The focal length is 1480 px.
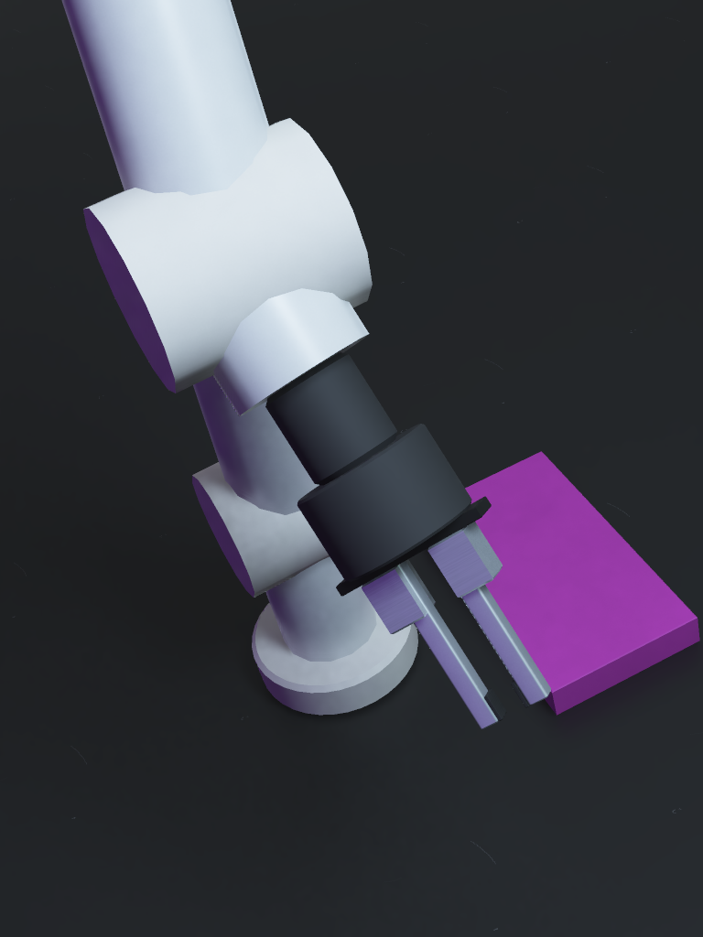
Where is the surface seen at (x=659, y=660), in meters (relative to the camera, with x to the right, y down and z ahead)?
(0.232, 0.145, 1.116)

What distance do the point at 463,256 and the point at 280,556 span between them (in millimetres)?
629

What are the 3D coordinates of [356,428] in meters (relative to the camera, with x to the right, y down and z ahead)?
(0.002, -0.019, 0.712)

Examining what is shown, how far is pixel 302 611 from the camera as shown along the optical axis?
1.110m

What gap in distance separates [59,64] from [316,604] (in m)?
1.341

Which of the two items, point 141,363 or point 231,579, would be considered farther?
point 141,363

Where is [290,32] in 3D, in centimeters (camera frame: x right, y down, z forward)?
(-8.6, -61.4, 208.2)

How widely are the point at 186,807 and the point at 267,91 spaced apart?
44.76 inches

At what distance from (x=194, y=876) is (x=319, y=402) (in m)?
0.494

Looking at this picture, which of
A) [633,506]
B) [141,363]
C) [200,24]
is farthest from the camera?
[141,363]

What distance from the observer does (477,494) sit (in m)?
1.257

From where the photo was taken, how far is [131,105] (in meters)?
0.685

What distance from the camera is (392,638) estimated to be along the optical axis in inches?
45.21

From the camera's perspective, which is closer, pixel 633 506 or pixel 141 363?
pixel 633 506

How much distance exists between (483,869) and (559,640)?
189mm

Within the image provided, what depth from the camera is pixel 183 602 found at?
1280mm

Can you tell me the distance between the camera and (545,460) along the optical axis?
1.270m

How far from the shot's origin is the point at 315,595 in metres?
1.097

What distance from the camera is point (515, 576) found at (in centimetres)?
117.8

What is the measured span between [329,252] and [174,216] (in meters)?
0.074

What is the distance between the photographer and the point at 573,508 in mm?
1220

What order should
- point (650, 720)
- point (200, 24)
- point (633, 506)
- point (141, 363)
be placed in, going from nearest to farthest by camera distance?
1. point (200, 24)
2. point (650, 720)
3. point (633, 506)
4. point (141, 363)

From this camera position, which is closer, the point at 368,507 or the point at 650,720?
the point at 368,507
